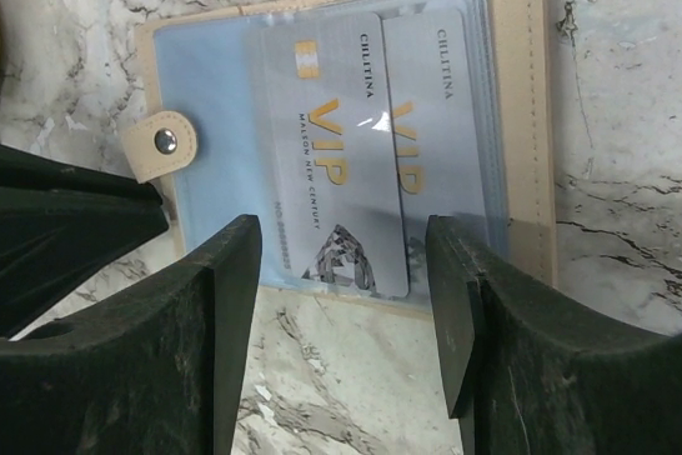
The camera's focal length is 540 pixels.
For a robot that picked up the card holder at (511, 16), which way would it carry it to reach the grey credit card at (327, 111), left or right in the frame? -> Left.
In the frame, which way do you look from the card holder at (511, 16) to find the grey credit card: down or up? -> Down.
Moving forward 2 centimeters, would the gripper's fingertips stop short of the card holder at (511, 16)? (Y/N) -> Y.
